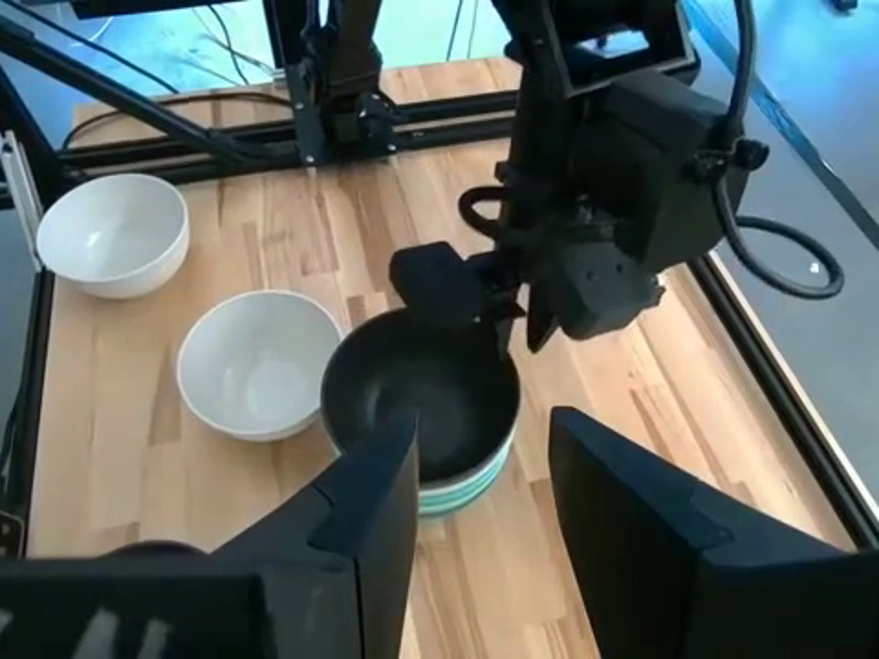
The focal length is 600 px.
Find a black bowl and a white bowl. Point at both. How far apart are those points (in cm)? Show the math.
Black bowl: pixel (425, 368), depth: about 50.1 cm
White bowl: pixel (116, 231), depth: about 67.6 cm
Offset across the image: about 38.3 cm
Depth offset = 67.6 - 50.1 = 17.5 cm
Total distance = sqrt(offset across the image^2 + depth offset^2) = sqrt(38.3^2 + 17.5^2) = 42.1 cm
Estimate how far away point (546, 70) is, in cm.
28.4
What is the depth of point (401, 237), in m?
0.732
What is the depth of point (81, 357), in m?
0.625
